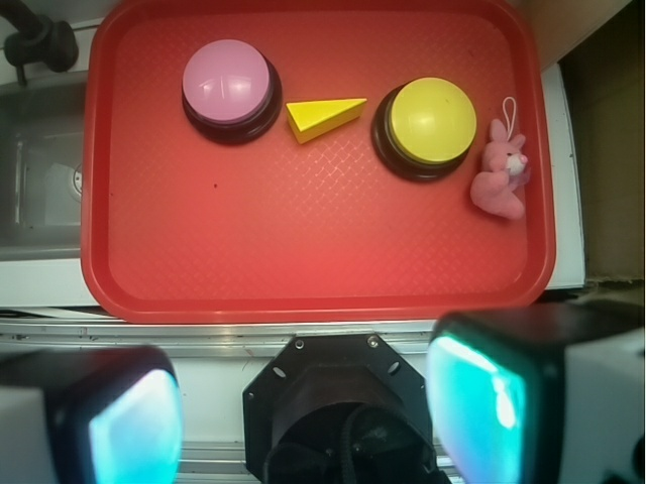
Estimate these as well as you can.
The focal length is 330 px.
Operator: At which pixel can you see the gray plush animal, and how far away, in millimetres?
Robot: I'd need a view that shows the gray plush animal, and this one doesn't.
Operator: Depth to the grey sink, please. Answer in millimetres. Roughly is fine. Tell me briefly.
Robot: About 285 mm.
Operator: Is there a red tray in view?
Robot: yes
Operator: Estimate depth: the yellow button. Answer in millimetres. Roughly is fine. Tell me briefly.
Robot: Roughly 261 mm from the viewpoint.
